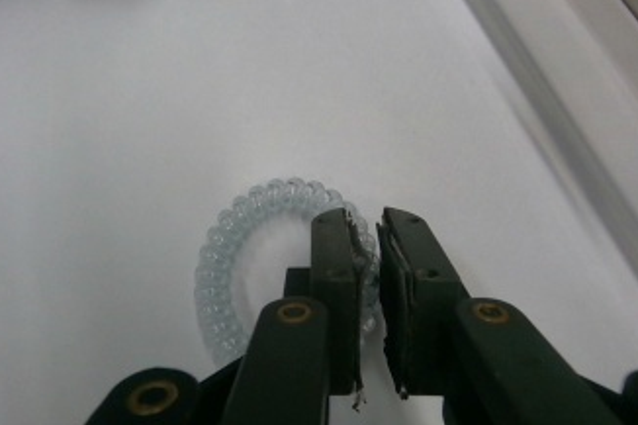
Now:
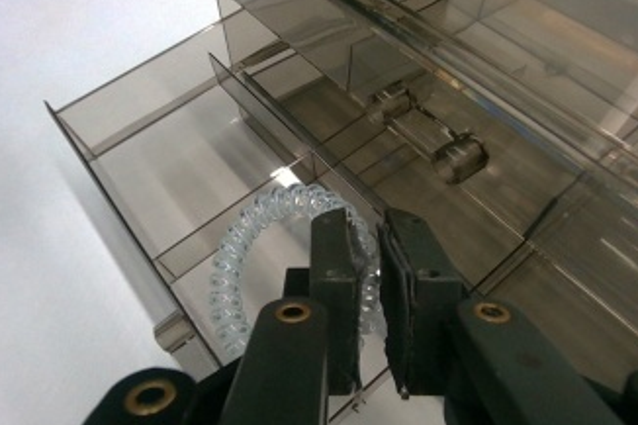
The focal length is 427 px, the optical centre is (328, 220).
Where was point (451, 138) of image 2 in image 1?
moved
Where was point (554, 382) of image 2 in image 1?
on the gripper
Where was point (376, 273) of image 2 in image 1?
moved
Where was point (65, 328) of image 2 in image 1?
[399, 37]
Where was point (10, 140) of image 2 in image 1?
out of view
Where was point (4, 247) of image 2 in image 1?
out of view
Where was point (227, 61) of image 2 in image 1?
out of view
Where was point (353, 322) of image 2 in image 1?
on the gripper
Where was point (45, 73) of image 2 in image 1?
out of view
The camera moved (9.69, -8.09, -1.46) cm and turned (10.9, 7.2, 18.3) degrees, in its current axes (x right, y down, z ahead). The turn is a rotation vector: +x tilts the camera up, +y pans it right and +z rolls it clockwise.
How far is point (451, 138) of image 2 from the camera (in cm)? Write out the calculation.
Match in image 1: it moved, so can't triangulate
Depth ≈ 10.8 cm
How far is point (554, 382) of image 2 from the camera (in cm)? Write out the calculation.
Match in image 1: it moves with the camera, so can't triangulate
Depth ≈ 5.5 cm
